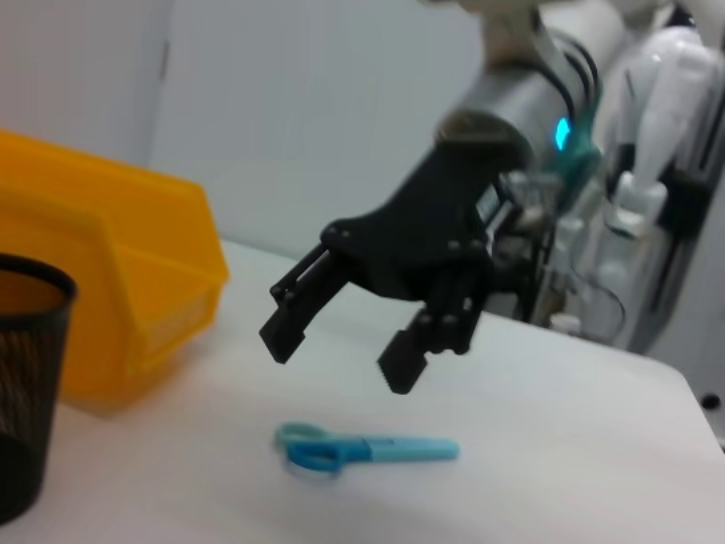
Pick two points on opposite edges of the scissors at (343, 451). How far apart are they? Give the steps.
True size ≈ 9.6 cm
Edge pixels: (276, 444), (427, 460)
Size in the image = √((427 − 276)² + (460 − 444)²) = 152 px
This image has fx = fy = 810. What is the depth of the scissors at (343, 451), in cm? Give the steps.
Depth = focal length × true size / size in the image = 810 × 9.6 / 152 = 51.2 cm
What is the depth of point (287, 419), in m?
0.522
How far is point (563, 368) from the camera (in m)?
0.724
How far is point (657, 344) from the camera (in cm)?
200.0
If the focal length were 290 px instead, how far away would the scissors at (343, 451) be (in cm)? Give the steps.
Depth = focal length × true size / size in the image = 290 × 9.6 / 152 = 18.3 cm
